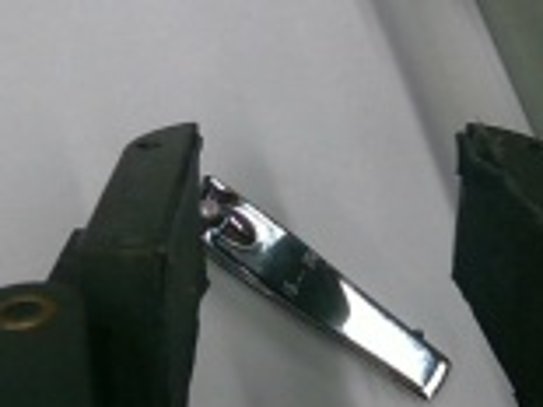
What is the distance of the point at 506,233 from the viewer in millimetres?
88

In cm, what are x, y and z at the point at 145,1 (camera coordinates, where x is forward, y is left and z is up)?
(15.7, 2.7, 4.3)

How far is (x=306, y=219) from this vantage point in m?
0.15

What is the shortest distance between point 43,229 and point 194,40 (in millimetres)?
49

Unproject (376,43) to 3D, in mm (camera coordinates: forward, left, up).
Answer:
(159, -22, 34)

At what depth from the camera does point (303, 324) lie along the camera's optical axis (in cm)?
14.4

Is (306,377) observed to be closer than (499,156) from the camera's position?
No

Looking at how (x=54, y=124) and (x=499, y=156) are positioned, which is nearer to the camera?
(x=499, y=156)

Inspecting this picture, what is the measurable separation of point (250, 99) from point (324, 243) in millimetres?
33

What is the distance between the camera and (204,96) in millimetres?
153

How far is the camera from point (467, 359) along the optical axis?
0.14 meters

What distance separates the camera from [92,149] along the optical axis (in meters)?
0.15

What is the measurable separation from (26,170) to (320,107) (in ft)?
0.20

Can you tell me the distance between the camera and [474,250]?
9.7cm

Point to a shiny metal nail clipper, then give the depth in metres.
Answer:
[320, 289], 0.136 metres

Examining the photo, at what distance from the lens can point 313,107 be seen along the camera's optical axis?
0.506 ft
